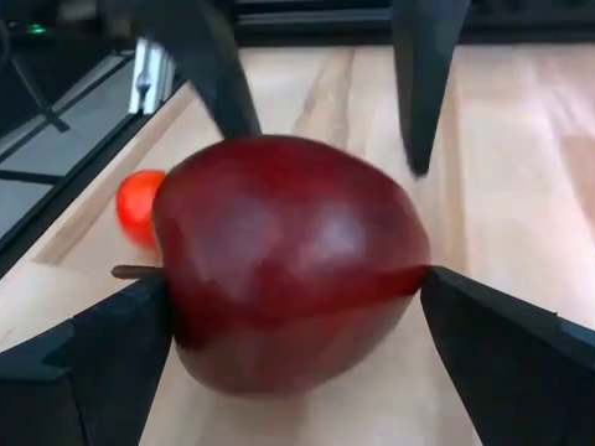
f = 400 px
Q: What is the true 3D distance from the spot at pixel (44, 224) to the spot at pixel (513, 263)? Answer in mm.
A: 208 mm
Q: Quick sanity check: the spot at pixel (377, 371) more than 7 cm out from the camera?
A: yes
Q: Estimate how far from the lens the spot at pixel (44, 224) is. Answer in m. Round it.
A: 0.19 m
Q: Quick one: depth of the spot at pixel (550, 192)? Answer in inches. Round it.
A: 7 in
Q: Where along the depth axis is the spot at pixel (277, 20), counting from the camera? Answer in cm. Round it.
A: 32 cm
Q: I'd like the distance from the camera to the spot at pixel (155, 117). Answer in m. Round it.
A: 0.26 m
